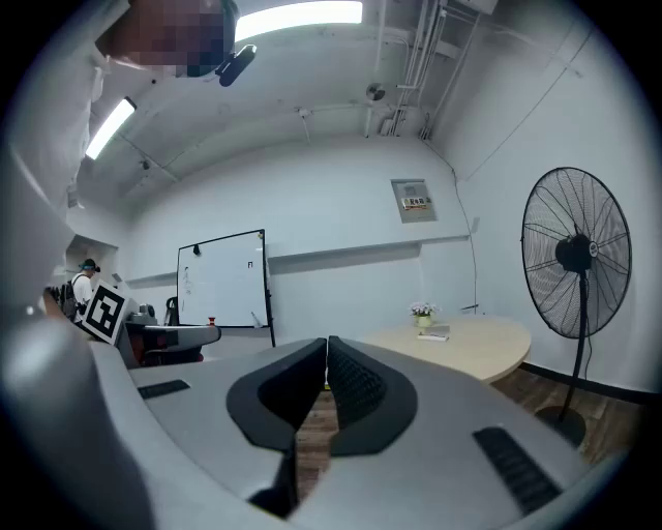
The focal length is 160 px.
The camera's distance to the wall notice at pixel [415, 199] comes out to 1.65 metres.
The camera is separated from the point at [425, 149] by 1.75 metres.
The Euclidean distance from the point at [295, 254] to the wall notice at pixel [415, 199] measures 1.52 metres.
